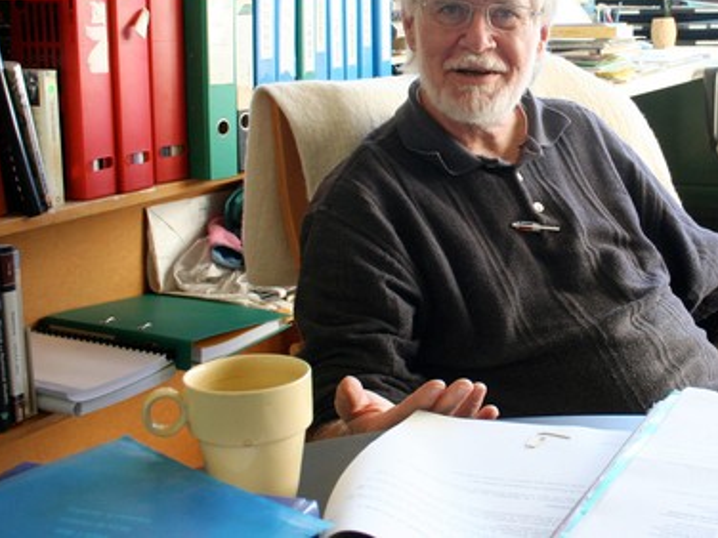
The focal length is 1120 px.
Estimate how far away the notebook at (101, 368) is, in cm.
187.6
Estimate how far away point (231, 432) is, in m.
0.678
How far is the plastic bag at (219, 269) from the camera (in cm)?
226.8
